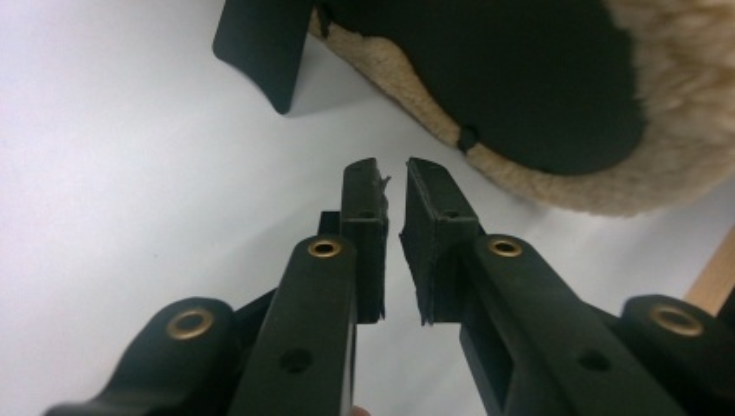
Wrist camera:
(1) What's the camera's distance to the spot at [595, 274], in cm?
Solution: The spot at [595, 274] is at a depth of 16.1 centimeters.
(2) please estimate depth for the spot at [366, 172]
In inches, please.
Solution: In camera coordinates, the spot at [366, 172] has a depth of 4.1 inches.
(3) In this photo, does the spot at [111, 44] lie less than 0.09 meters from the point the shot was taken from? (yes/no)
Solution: No
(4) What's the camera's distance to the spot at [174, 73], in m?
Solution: The distance from the camera to the spot at [174, 73] is 0.171 meters.
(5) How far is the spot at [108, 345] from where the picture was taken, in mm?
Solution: The range from the camera to the spot at [108, 345] is 117 millimeters.
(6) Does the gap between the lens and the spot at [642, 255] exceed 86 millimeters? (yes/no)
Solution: Yes
